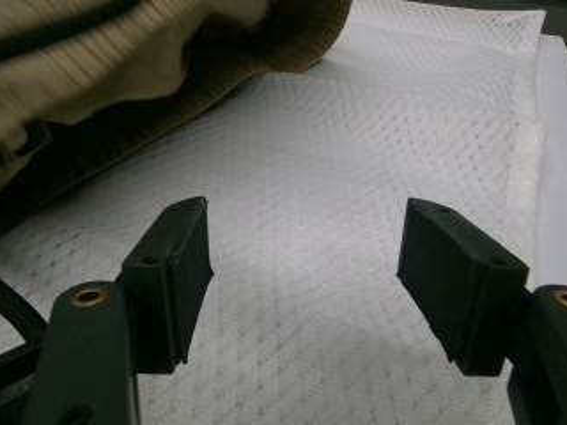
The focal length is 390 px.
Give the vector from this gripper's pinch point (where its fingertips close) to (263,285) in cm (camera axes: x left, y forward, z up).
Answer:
(1.3, 3.0, -2.1)

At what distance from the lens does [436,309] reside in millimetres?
85

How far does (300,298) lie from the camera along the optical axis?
0.458 feet

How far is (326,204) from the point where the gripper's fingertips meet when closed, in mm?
61

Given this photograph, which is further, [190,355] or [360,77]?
[360,77]

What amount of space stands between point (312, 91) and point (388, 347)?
0.15m

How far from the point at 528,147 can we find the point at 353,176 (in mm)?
87

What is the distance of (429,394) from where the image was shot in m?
0.12

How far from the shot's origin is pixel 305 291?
142 millimetres

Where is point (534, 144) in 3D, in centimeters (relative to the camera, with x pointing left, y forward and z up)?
(-12.1, 18.9, 3.3)

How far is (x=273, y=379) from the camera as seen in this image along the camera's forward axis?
12.0cm

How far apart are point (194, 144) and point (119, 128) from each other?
1.50 inches

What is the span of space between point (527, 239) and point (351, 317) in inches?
3.24

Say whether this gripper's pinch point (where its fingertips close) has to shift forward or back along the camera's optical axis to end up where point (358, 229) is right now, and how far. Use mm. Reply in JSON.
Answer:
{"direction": "forward", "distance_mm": 50}

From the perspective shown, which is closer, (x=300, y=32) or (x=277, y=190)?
(x=277, y=190)

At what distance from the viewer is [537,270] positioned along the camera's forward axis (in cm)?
14.9

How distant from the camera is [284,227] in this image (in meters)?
0.16

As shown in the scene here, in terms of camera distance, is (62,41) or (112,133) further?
(112,133)

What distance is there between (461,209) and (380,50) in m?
0.16

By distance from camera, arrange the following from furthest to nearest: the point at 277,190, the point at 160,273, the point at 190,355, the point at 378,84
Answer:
the point at 378,84
the point at 277,190
the point at 190,355
the point at 160,273

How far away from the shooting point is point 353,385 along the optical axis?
120mm

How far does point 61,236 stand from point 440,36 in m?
0.29

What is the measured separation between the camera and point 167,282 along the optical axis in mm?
72

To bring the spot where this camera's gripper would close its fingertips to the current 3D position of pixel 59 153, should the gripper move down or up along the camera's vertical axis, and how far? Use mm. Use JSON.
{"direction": "up", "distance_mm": 35}

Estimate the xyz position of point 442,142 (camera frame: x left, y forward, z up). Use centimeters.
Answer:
(-8.0, 19.7, 3.6)

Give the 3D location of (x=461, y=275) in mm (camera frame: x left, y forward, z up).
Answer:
(-35, 77, -12)

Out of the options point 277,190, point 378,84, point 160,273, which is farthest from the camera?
point 378,84
